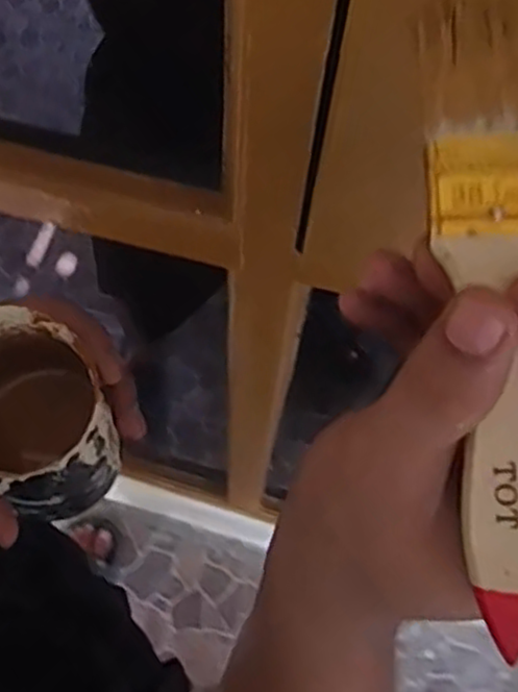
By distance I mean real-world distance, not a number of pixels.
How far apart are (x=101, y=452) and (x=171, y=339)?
1279 mm

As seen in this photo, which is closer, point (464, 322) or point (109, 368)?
point (464, 322)

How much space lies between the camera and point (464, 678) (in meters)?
1.409

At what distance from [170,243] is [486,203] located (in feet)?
0.973

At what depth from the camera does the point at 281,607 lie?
25.3cm

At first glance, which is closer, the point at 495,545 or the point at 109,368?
the point at 495,545

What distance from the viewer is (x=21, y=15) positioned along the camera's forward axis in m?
2.166

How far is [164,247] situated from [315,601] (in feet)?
0.884

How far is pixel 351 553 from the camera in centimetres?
20.9

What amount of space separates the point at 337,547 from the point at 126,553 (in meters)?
1.334

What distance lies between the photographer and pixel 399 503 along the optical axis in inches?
7.69

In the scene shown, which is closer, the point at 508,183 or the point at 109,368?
the point at 508,183

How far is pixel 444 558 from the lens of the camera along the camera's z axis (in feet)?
0.642

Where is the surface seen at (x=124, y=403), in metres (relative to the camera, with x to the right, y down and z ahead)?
(-0.059, 0.023, 0.316)

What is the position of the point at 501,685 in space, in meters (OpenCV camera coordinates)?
(0.400, 0.560, 1.404)

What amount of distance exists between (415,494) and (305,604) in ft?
0.239

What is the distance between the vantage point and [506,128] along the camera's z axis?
0.584 feet

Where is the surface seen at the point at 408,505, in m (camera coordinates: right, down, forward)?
(0.036, 0.038, 0.195)

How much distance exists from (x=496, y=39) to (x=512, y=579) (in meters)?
0.129

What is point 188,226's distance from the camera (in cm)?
44.6

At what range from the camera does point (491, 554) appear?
0.185m
